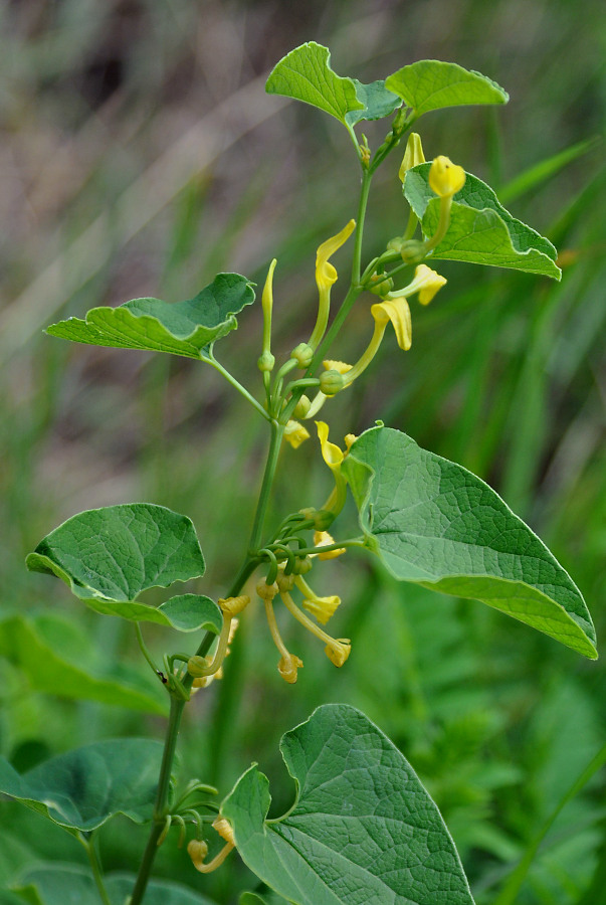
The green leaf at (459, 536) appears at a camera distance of 25.5cm.
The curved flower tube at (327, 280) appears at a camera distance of 27.5cm.
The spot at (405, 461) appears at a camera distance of 26.5cm.
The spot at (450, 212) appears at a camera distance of 25.4cm.
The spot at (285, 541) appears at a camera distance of 27.0cm.
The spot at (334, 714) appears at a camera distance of 27.5cm.
